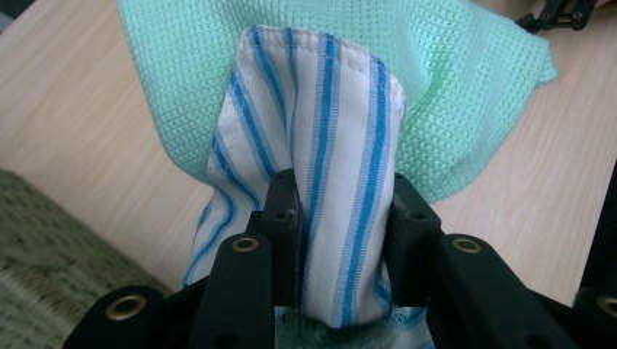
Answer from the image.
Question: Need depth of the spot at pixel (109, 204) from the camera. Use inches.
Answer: Somewhere near 11.0 in.

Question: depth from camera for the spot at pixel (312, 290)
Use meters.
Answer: Its depth is about 0.084 m.

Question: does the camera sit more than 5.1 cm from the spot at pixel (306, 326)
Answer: Yep

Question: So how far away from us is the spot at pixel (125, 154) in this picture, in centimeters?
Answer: I'd estimate 29.2 cm.

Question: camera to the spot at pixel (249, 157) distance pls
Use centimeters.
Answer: 10.0 cm, roughly.

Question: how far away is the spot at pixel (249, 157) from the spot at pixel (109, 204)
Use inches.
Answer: Best guess: 9.5 in.

